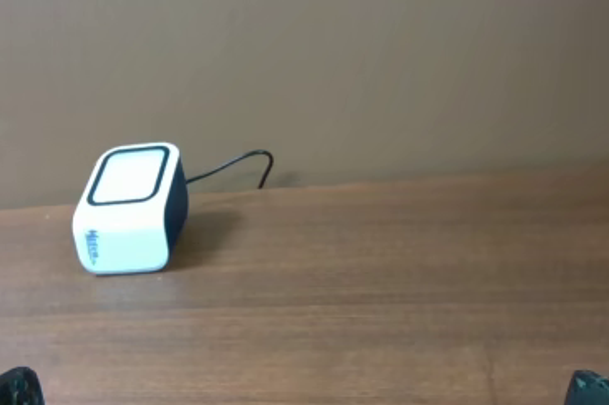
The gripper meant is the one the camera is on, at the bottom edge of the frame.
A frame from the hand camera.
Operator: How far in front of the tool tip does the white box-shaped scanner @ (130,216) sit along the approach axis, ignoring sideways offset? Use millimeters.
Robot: 364 millimeters
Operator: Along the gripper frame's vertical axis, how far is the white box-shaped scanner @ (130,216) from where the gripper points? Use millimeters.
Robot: down 147 millimeters
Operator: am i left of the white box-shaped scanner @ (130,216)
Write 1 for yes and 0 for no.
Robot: 0
